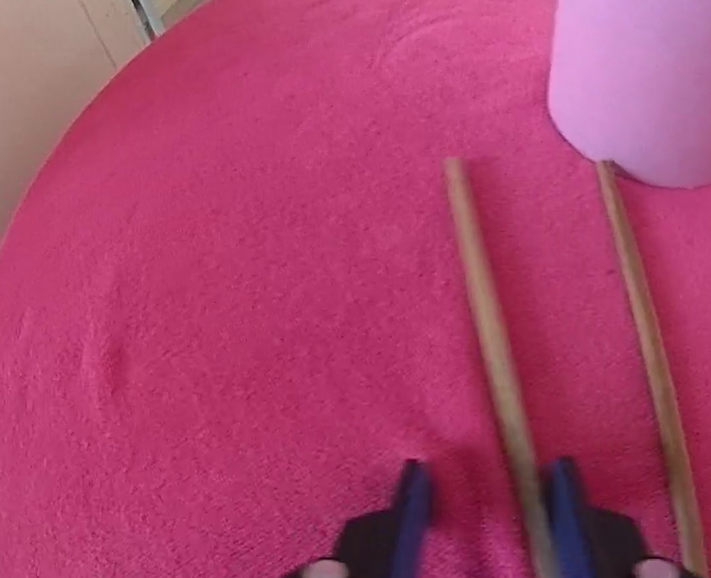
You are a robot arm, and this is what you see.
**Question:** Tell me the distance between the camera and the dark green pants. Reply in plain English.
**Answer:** I can't find the dark green pants in this picture.

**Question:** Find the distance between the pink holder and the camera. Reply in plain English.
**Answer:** The pink holder appears at a camera distance of 4 in.

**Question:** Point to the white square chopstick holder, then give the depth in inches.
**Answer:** There isn't a white square chopstick holder in this view.

